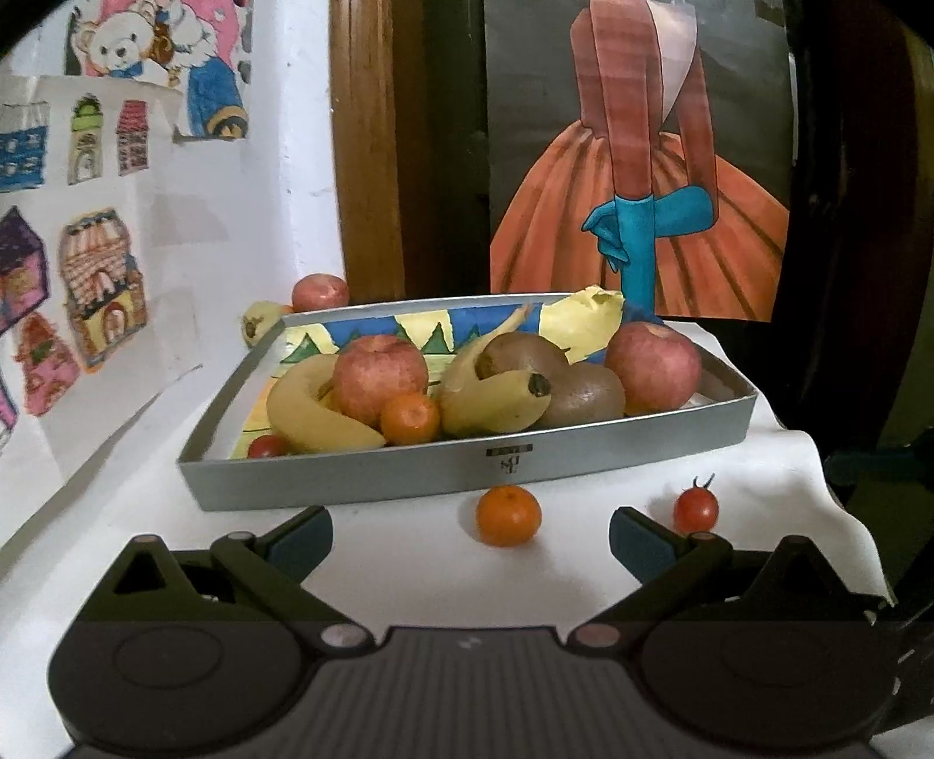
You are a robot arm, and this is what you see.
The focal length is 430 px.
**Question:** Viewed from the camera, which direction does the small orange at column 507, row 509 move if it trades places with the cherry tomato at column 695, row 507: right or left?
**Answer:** right

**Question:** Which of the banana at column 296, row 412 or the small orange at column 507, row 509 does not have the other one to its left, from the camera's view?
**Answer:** the banana

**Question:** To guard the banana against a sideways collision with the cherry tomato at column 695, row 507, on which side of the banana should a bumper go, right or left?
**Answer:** right

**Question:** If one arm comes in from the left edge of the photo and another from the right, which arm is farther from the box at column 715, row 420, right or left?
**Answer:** left

